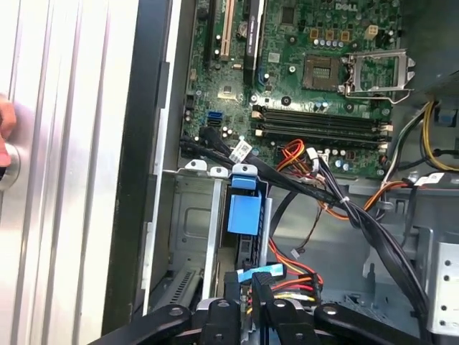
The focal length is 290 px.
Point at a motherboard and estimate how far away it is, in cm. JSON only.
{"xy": [284, 71], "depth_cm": 34.2}
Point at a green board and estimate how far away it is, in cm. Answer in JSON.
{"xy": [219, 89], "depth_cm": 34.3}
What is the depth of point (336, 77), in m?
0.337
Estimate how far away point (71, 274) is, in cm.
36.3
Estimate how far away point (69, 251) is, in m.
0.364
